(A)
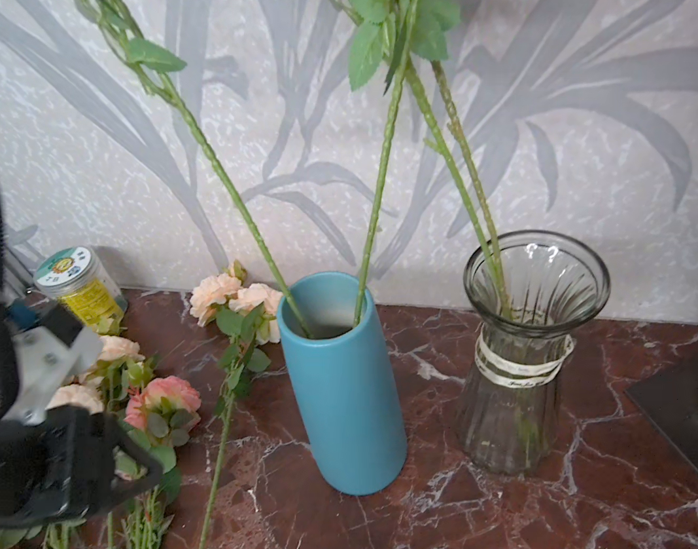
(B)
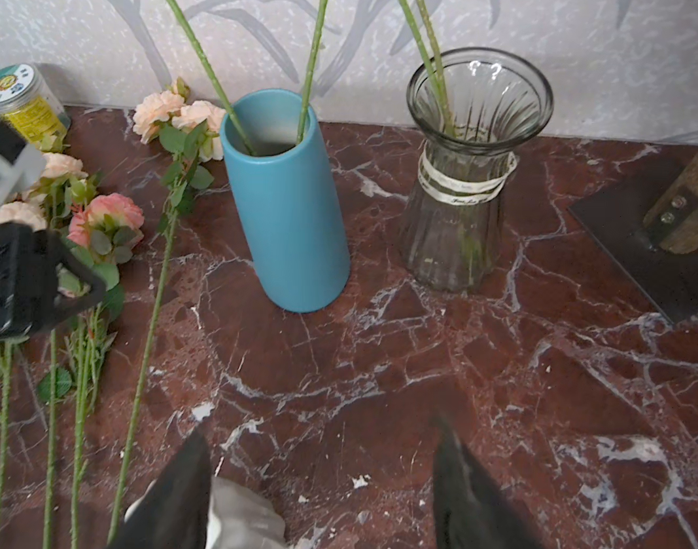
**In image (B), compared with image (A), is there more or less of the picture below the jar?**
more

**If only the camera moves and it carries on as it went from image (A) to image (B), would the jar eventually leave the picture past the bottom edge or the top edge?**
the top edge

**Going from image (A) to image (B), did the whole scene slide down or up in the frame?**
up

